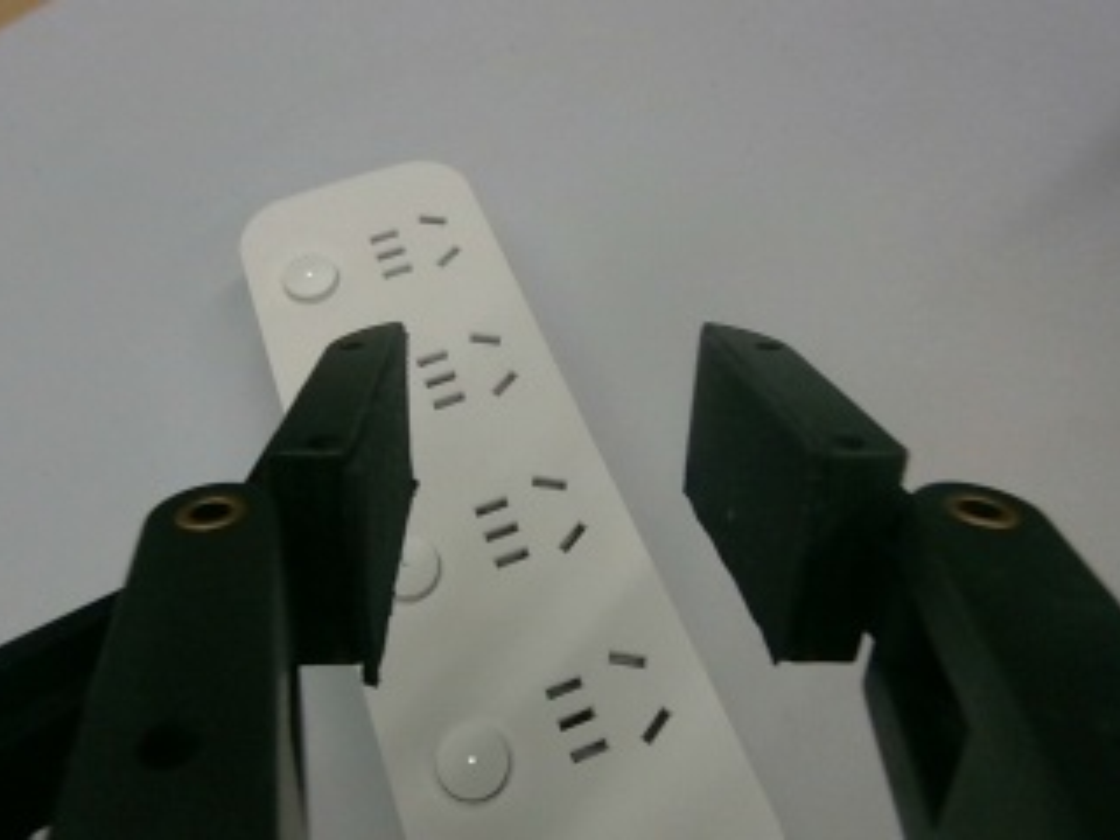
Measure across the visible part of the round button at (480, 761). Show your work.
Actual span ≈ 1.4 cm
Edge pixels: (439, 761), (509, 761)
Span in the image = 509 − 439 = 70 px
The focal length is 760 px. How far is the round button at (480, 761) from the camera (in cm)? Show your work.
Distance = focal length × actual span / span in the image = 760 × 1.4 / 70 = 15.2 cm
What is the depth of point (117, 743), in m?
0.051
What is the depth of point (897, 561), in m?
0.077
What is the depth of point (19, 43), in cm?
30.5
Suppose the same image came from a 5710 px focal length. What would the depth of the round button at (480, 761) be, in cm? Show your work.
Distance = focal length × actual span / span in the image = 5710 × 1.4 / 70 = 114.2 cm
